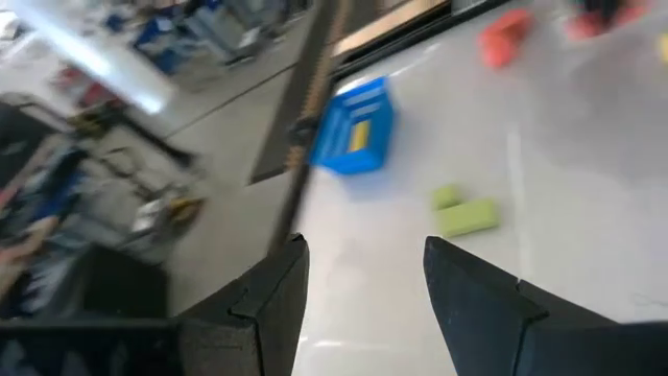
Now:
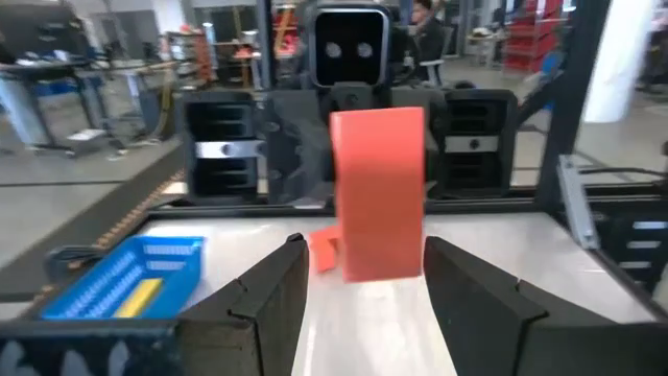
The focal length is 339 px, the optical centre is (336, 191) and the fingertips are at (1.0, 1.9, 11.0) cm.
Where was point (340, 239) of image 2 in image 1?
[522, 20]
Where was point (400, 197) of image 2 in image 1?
out of view
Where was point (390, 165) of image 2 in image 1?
out of view
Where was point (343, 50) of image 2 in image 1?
out of view
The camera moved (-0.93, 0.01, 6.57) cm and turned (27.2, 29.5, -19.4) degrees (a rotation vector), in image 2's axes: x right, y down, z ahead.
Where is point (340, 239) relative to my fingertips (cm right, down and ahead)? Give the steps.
In image 1: (522, 20)
Lens distortion: too large to triangulate
Depth by eye ~ 12.5 cm
Right of the camera = (x - centre x) * depth / focal length = (340 - 336) * 12.5 / 339 = 0.1 cm
Down from the camera = (y - centre y) * depth / focal length = (239 - 191) * 12.5 / 339 = 1.8 cm
From the fingertips = (right, down, depth) - fingertips = (0.1, 1.8, 12.5) - (1.0, 1.9, 11.0) = (-0.9, -0.1, 1.5) cm
Between the fingers? maybe
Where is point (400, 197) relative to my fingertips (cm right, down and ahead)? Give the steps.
In image 1: out of view, so can't triangulate
Depth by eye ~ 11.5 cm
Right of the camera = (x - centre x) * depth / focal length = (400 - 336) * 11.5 / 339 = 2.2 cm
Down from the camera = (y - centre y) * depth / focal length = (197 - 191) * 11.5 / 339 = 0.2 cm
From the fingertips = (right, down, depth) - fingertips = (2.2, 0.2, 11.5) - (1.0, 1.9, 11.0) = (1.2, -1.7, 0.5) cm
Between the fingers? maybe
